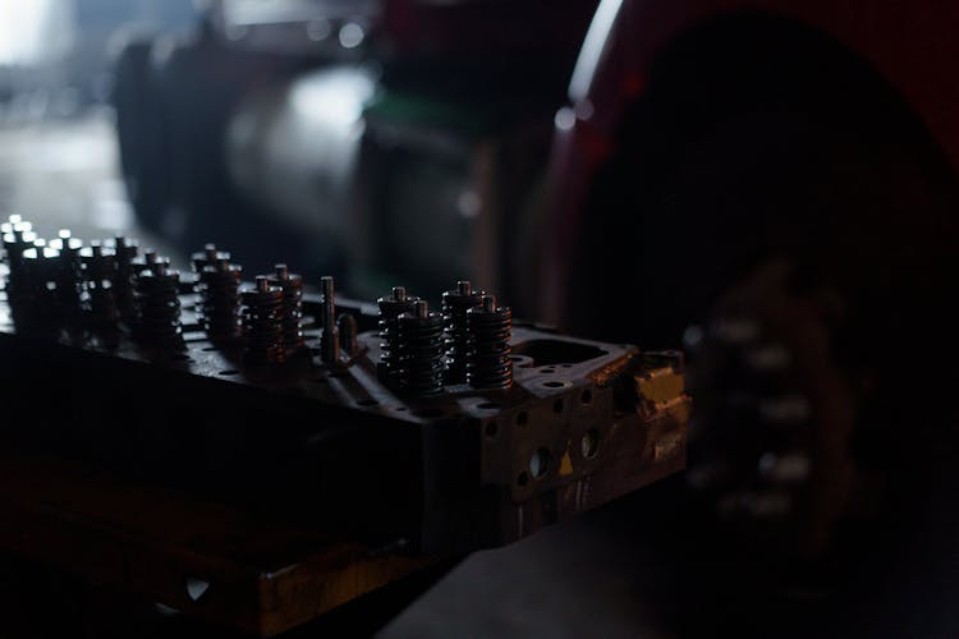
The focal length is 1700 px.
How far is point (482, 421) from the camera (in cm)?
107.4
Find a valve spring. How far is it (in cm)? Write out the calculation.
Pixel: (458, 329)
Opposite edges: (453, 384), (462, 281)
Apparent span = sqrt((462 - 453)**2 + (384 - 281)**2) = 103 px
True span ~ 7.3 cm
Distance from the camera = focal length * true span / apparent span = 1700 * 7.3 / 103 = 120.5 cm
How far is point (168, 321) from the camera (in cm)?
128.6
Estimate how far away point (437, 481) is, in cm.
108.3
